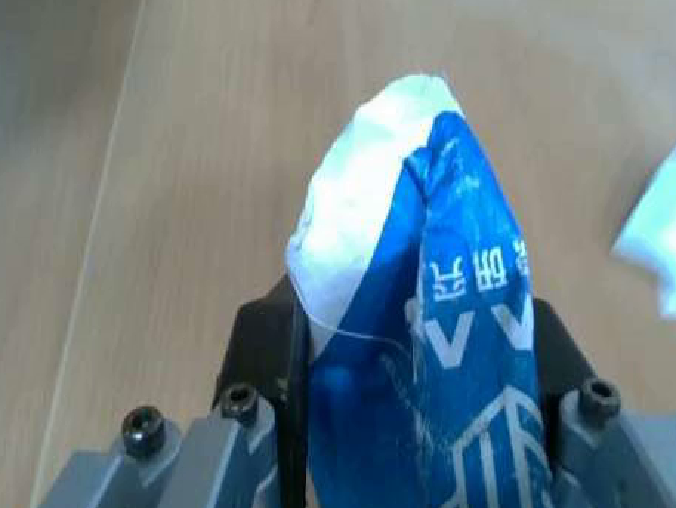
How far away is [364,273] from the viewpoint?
111 millimetres

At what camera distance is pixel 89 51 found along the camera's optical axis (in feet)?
1.127

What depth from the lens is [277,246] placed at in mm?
245

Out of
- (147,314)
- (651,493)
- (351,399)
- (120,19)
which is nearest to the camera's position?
(651,493)

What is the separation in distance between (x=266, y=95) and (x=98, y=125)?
0.359ft

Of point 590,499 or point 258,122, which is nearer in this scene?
point 590,499

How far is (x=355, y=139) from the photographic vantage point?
4.57 inches

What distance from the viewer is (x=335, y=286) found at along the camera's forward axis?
11.2cm

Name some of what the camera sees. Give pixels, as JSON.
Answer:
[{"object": "blue-white packet", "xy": [434, 425]}]

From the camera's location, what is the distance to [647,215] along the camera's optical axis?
222mm

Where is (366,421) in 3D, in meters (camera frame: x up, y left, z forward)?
(-0.031, -0.007, 0.115)

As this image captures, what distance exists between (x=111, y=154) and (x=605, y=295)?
27.6cm

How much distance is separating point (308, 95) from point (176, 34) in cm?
11.4

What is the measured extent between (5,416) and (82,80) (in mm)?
185

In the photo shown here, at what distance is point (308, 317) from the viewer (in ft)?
0.380

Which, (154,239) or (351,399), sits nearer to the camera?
(351,399)

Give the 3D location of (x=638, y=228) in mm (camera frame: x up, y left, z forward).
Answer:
(8, -137, 219)

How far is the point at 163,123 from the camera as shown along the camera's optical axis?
298mm
